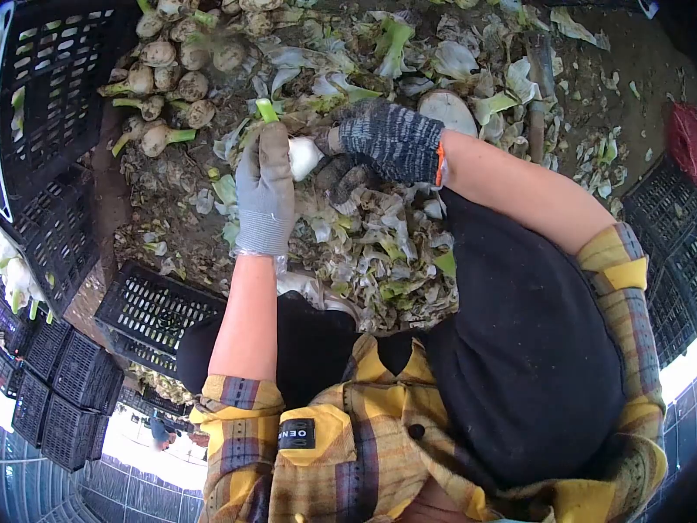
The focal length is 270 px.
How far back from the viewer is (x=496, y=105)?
29.7cm

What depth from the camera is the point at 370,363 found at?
365 millimetres

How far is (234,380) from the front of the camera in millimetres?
234

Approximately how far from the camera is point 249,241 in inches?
9.25

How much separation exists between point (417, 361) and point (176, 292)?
0.685m

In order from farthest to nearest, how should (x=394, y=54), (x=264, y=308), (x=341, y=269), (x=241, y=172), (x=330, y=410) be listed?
(x=341, y=269) > (x=394, y=54) > (x=264, y=308) > (x=241, y=172) > (x=330, y=410)

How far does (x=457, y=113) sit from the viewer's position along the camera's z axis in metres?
0.323

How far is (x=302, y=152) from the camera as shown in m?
0.229

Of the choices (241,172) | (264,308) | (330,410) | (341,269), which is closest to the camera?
(330,410)

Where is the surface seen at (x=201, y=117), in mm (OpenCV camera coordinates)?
(-231, -232, 336)

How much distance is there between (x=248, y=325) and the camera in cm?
24.5

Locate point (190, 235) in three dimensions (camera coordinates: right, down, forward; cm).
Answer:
(-38.7, -6.4, 57.5)

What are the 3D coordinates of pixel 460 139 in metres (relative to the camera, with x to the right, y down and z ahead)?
(0.092, -0.097, 0.187)

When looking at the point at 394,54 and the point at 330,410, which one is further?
the point at 394,54

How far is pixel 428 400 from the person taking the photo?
0.212 meters

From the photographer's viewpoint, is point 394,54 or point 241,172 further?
point 394,54

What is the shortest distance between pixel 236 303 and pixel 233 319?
0.018 metres

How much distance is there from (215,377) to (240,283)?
0.109 metres

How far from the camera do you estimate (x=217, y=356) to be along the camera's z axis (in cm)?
24.8

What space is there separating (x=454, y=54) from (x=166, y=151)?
0.550m

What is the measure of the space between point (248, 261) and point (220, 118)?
311 mm

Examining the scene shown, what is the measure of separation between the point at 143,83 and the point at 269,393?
0.466m
